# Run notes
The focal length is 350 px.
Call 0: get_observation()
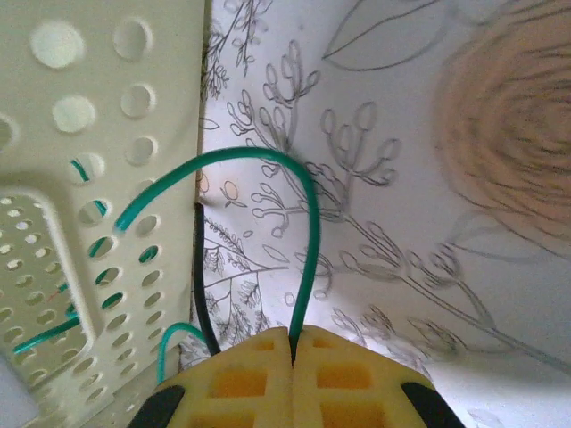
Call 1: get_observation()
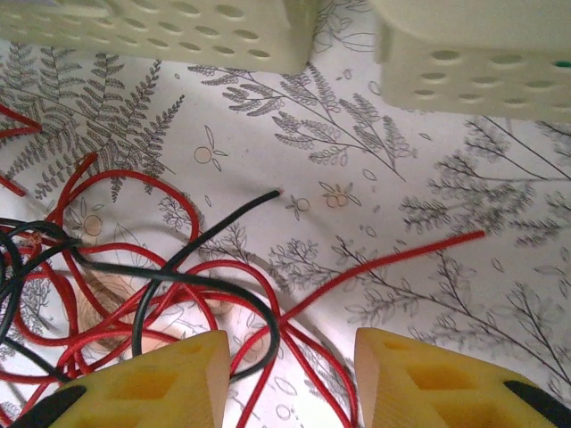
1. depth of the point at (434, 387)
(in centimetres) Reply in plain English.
About 7.3 cm from the camera.
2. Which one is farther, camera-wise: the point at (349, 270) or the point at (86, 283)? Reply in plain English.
It would be the point at (86, 283).
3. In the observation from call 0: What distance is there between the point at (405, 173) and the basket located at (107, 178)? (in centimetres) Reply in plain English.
~7.2 cm
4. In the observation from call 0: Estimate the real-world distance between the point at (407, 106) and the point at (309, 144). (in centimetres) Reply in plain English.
approx 2.7 cm
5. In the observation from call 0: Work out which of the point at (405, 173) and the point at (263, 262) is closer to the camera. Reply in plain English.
Closer: the point at (405, 173)
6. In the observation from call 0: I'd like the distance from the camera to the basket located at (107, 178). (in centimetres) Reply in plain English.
The camera is 8.9 cm from the basket located at (107, 178).
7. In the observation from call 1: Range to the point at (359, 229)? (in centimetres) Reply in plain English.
Estimated at 14.6 cm.
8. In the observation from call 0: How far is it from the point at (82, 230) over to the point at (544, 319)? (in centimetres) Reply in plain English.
Around 10.6 cm, point to point.
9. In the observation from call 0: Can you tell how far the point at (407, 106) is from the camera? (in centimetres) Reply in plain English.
I'd estimate 6.5 cm.
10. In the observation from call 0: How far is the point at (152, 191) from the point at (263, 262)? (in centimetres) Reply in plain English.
Straight line: 4.4 cm.
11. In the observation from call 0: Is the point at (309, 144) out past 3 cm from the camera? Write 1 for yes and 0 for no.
1
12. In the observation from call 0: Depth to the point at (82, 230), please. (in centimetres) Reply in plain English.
I'd estimate 9.1 cm.
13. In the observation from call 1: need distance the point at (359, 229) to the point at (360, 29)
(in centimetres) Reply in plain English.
Estimated: 8.6 cm.
